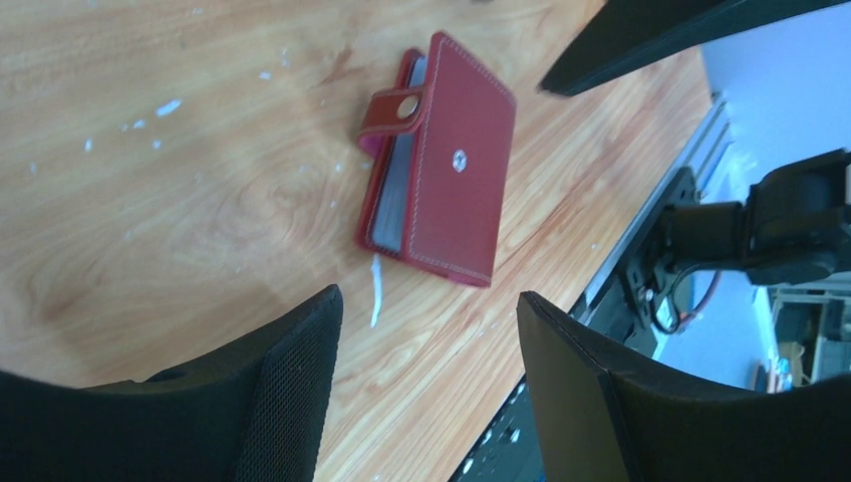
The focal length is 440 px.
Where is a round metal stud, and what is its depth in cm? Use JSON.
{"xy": [408, 102], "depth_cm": 17.6}
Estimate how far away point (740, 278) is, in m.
0.611
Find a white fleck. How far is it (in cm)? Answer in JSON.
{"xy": [170, 107], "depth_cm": 14.6}
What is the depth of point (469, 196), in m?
0.203
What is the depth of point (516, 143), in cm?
27.5
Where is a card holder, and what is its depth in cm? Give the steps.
Pixel: (436, 133)
Edge pixels: (416, 266), (449, 36)
Apparent size = √((449 − 416)² + (266 − 36)²) = 232 px
Physical size ≈ 10.5 cm
Distance from the camera = focal length × physical size ÷ apparent size = 440 × 10.5 ÷ 232 = 19.9 cm
